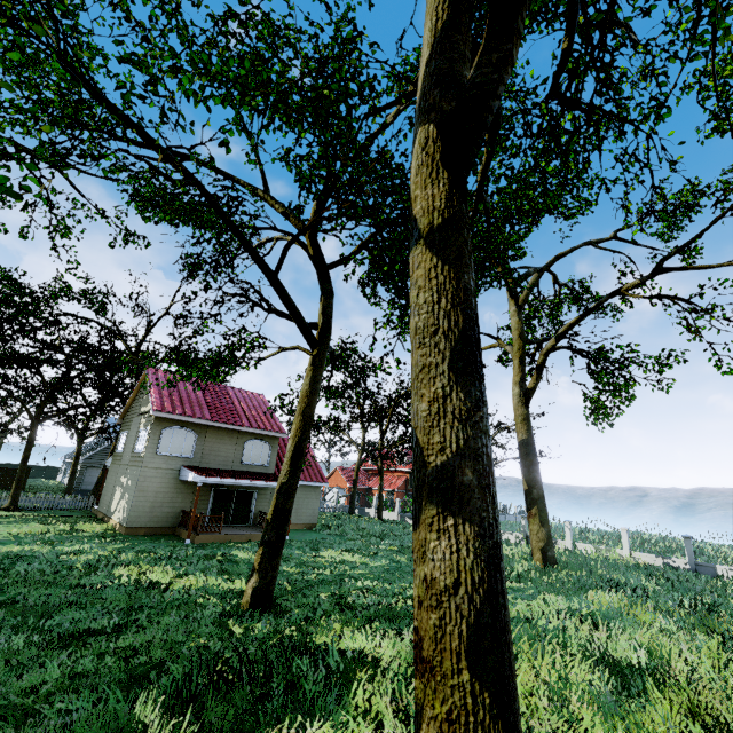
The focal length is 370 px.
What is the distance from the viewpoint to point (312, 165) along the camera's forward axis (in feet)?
38.8

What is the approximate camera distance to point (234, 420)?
76.8 ft

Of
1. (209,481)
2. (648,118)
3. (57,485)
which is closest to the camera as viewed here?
(648,118)

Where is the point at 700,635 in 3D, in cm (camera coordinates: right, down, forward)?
(956, 769, 1050)

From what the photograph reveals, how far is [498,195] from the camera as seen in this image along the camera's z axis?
31.6ft

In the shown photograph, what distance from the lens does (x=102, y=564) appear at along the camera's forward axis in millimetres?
12406

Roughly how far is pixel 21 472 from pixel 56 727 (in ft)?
85.1

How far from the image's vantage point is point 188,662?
6.77 m

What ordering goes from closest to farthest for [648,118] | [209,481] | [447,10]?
1. [447,10]
2. [648,118]
3. [209,481]

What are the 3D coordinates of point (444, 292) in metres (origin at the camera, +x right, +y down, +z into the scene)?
(0.85, -0.80, 3.97)

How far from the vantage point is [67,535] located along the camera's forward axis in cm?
1731

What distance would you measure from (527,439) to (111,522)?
956 inches

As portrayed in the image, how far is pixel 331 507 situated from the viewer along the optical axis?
4169 cm

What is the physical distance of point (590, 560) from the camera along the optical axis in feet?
67.7

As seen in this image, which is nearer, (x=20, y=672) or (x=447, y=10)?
(x=447, y=10)

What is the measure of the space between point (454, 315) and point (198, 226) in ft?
37.8

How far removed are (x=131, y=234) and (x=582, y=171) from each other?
32.7 metres

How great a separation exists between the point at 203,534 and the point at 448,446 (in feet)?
62.9

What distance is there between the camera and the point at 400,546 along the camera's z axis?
72.2 feet

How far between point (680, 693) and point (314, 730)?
21.1 ft

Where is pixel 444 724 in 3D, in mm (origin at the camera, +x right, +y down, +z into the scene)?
(652, 2974, 3045)

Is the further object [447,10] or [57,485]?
[57,485]

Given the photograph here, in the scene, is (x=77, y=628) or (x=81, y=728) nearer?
(x=81, y=728)
